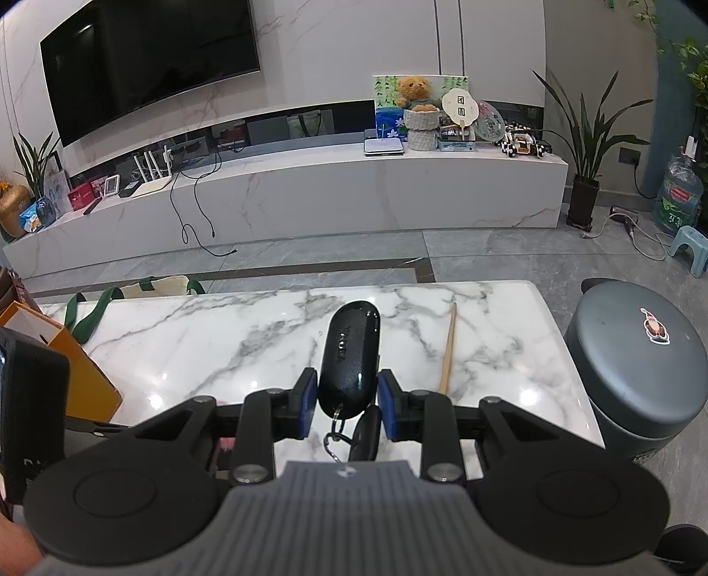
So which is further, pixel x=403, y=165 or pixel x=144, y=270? Pixel x=144, y=270.
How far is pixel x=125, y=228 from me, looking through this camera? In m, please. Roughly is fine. Around 1.3m.
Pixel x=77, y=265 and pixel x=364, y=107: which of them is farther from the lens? Pixel x=77, y=265.
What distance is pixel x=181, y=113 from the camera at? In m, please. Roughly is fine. Around 1.2m.
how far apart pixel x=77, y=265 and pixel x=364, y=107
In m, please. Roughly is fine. Around 1.8m.
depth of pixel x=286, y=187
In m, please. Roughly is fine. Around 1.2m.
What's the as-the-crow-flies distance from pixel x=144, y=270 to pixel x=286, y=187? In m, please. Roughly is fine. Around 0.8m.
